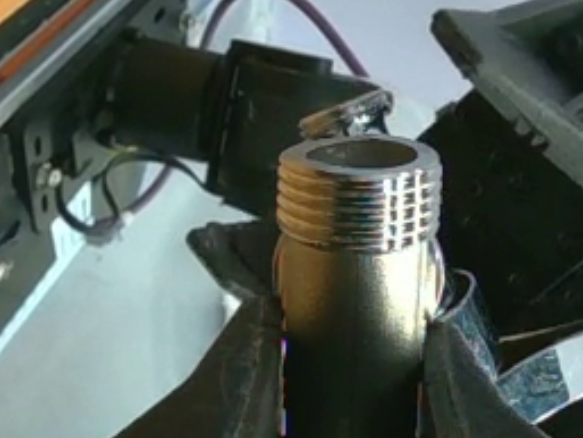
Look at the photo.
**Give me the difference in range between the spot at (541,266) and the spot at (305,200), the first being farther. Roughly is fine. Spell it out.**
One hundred seventeen millimetres.

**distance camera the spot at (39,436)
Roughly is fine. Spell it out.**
Five hundred ninety-five millimetres.

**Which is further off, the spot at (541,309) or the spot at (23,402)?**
The spot at (23,402).

